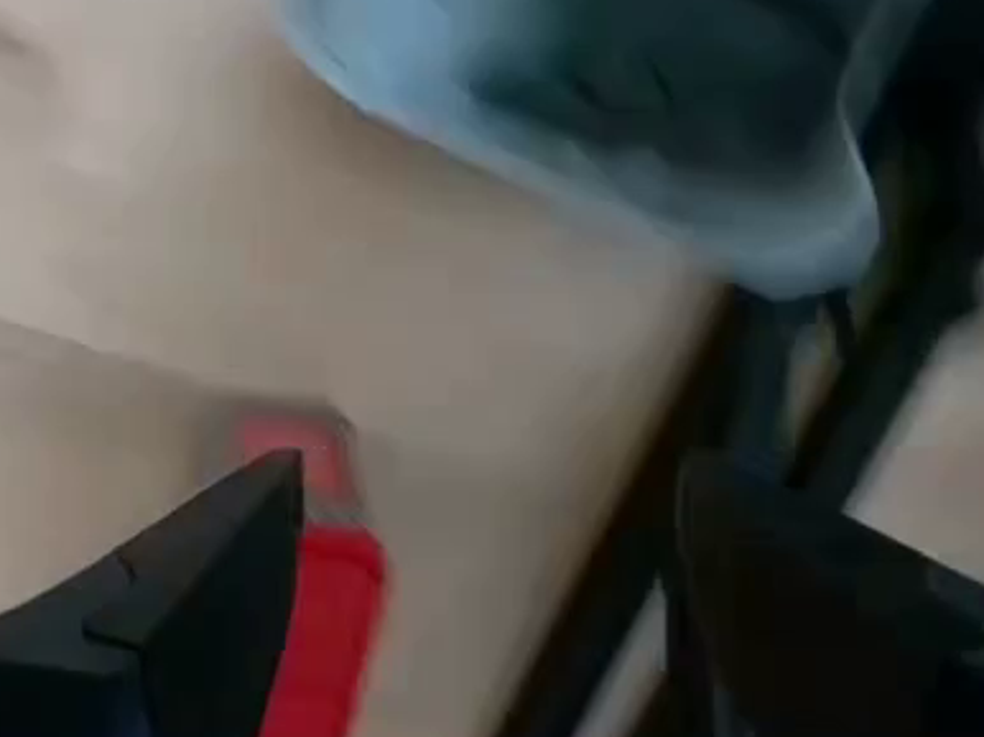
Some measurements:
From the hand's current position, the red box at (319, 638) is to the left.
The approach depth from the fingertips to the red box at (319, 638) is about 5cm.
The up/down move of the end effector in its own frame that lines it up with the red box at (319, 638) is 7cm down.
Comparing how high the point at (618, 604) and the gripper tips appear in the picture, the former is lower.
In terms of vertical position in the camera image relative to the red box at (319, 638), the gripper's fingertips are further up.
